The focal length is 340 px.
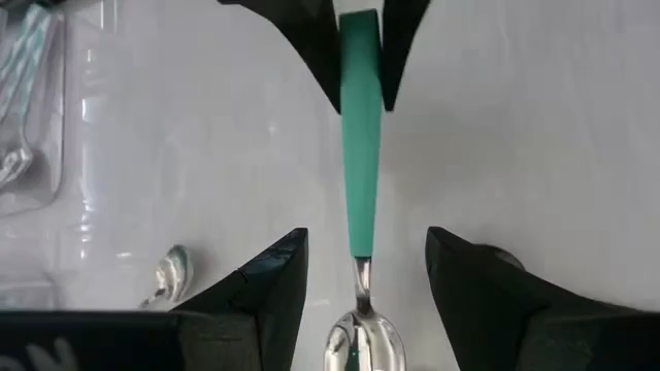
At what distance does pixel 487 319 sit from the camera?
7.0 centimetres

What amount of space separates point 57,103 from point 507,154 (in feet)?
1.41

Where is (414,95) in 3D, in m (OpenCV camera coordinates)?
(0.058, -0.067, 0.239)

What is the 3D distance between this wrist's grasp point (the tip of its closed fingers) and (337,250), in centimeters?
12.9

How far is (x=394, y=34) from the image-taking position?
0.406 ft

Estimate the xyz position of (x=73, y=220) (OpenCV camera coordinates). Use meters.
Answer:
(-0.246, 0.030, 0.315)

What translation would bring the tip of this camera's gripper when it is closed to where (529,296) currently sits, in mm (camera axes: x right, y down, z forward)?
(27, 1, -47)

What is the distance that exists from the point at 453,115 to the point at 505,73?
44mm

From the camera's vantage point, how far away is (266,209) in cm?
25.8

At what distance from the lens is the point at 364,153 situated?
0.14 meters

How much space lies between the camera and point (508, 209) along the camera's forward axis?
8.20 inches

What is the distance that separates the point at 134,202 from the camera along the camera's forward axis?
0.975 ft

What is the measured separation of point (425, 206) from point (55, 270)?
1.116ft

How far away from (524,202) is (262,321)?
19.6cm

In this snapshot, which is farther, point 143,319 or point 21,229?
point 21,229

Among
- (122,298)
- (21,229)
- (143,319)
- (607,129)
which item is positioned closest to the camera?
(143,319)

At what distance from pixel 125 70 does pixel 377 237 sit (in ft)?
0.98

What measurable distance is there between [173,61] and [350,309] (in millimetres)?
274

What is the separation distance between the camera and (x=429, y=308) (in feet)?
0.70

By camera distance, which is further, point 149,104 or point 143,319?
point 149,104

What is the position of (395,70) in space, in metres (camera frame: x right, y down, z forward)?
(0.026, -0.049, 0.139)

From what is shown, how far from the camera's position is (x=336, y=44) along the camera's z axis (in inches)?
5.53

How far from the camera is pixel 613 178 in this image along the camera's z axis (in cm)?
19.5

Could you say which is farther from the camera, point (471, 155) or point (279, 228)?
point (279, 228)

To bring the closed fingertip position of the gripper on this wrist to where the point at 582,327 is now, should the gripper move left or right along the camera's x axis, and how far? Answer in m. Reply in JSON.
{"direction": "right", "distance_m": 0.025}

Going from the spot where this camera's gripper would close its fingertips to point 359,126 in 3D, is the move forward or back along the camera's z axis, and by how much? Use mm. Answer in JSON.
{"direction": "forward", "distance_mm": 27}

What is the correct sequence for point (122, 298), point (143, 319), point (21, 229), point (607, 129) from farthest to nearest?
point (21, 229)
point (122, 298)
point (607, 129)
point (143, 319)
